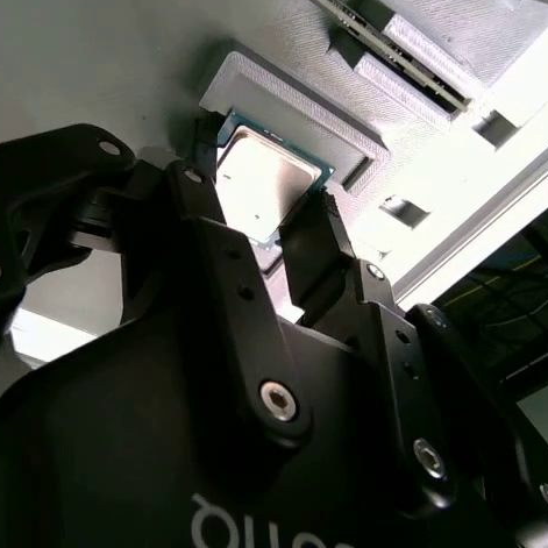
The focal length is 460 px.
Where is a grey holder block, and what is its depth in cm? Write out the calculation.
Position in the image: (248, 85)
Opposite edges: (212, 71), (381, 165)
Size in the image = sqrt((381 - 212)**2 + (165 - 71)**2) = 193 px
Real size ~ 5.8 cm
Depth = focal length * real size / size in the image = 460 * 5.8 / 193 = 13.8 cm
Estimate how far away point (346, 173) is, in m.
0.146
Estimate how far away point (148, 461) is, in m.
0.061
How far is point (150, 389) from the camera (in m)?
0.070
